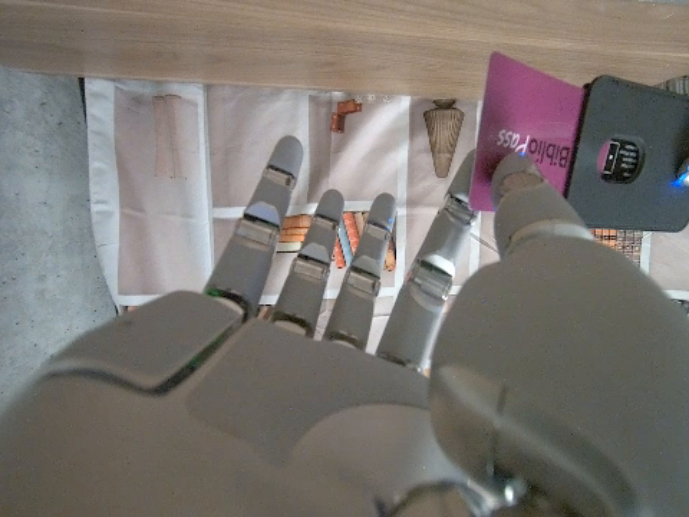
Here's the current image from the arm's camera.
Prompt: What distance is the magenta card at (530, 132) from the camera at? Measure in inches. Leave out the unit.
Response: 5.5

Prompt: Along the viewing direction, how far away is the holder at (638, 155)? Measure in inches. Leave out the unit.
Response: 6.1

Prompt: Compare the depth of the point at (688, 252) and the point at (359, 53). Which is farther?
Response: point at (688, 252)

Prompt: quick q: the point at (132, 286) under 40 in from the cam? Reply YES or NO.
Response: YES

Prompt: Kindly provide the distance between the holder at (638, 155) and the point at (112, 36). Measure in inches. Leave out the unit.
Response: 23.3

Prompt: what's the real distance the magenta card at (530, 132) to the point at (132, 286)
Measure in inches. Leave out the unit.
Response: 25.8

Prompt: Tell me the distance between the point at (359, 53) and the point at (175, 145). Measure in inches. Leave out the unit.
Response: 14.3

